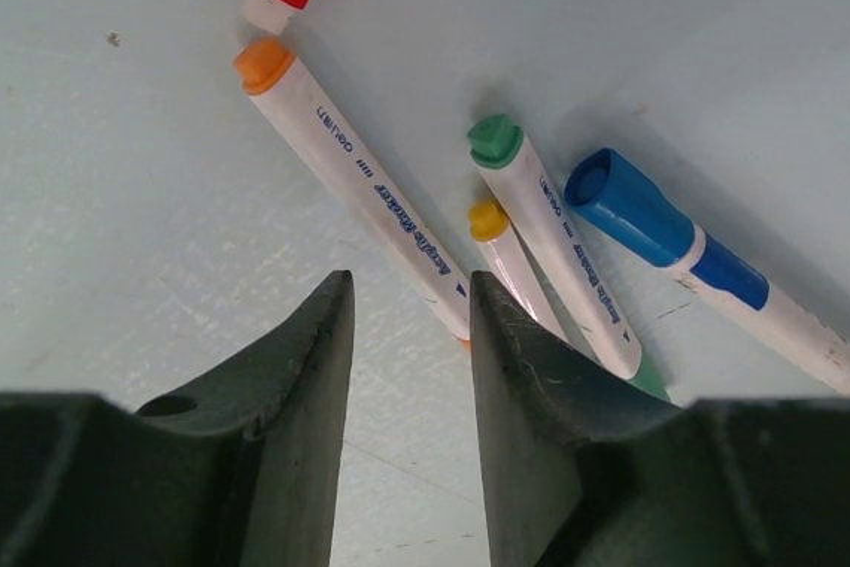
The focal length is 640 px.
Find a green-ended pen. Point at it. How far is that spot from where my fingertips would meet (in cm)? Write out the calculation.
Where the fingertips would meet: at (410, 286), depth: about 14.9 cm
Green-ended pen: at (559, 246), depth: about 15.6 cm
Forward = object depth - fingertip depth = 15.6 - 14.9 = 0.7 cm
Right of the fingertips: about 3.6 cm
Down from the fingertips: about -0.9 cm
Distance = sqrt(forward^2 + right^2 + down^2) = sqrt(0.7^2 + 3.6^2 + (-0.9)^2) = 3.8 cm
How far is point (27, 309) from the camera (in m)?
0.173
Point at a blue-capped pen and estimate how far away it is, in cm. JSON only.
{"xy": [676, 251], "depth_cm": 15.5}
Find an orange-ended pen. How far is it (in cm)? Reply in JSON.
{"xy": [358, 187], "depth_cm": 14.5}
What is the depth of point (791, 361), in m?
0.204
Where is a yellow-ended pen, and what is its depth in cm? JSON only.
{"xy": [506, 251], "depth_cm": 16.1}
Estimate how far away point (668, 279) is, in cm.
18.1
